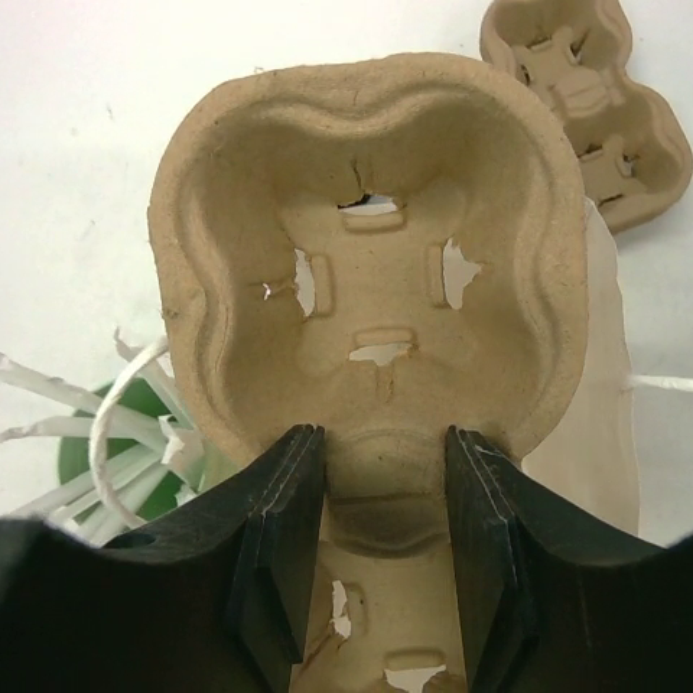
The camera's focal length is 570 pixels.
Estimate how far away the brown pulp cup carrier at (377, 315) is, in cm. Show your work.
Actual span: about 12.0 cm
Endpoints: (349, 65), (405, 553)
Span in pixels = sqrt((405 - 349)^2 + (553 - 65)^2) = 491 px
Depth = focal length * actual span / span in pixels = 570 * 12.0 / 491 = 13.9 cm
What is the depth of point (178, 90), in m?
0.563
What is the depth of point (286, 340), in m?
0.162
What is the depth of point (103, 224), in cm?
55.6
